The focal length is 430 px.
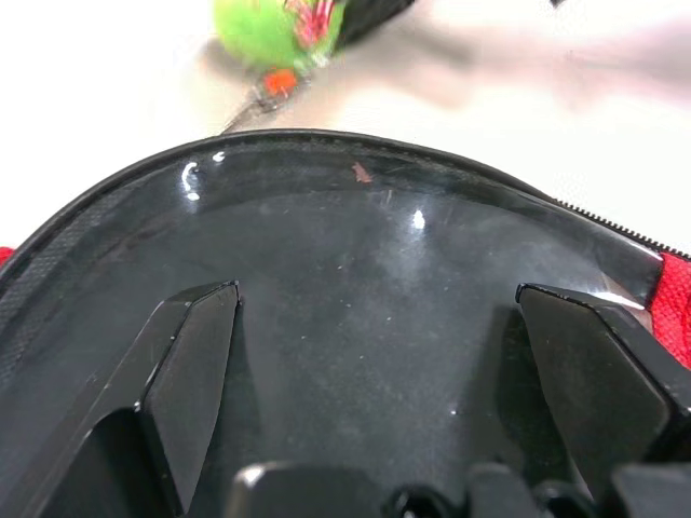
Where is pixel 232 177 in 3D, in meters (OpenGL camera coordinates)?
(-0.034, 0.025, -0.130)

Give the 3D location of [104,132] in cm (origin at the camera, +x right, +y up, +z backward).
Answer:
(-9.2, 4.9, -16.0)

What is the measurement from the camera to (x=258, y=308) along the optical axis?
0.357 feet

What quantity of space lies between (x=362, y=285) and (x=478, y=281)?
32mm

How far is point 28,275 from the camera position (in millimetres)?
102

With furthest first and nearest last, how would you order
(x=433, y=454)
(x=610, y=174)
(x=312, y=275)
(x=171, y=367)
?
(x=610, y=174), (x=312, y=275), (x=433, y=454), (x=171, y=367)

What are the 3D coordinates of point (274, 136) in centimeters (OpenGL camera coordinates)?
(-2.2, 3.8, -13.1)

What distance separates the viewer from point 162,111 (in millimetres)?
167

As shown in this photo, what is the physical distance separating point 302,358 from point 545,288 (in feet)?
0.191

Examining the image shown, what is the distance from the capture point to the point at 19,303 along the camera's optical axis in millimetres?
99

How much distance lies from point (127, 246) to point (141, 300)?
0.019 metres

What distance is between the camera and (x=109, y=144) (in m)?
0.157

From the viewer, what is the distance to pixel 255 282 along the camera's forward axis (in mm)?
113

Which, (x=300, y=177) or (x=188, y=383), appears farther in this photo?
(x=300, y=177)

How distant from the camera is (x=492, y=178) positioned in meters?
0.126

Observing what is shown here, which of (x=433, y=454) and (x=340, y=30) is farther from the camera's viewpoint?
(x=340, y=30)

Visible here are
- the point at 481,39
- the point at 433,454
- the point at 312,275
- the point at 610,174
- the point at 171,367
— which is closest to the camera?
the point at 171,367

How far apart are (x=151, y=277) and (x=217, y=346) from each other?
3.4 centimetres

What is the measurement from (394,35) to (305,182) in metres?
0.112

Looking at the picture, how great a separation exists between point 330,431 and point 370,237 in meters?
0.053

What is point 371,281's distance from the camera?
4.44 inches

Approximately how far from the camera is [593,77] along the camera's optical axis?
187mm

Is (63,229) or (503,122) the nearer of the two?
(63,229)
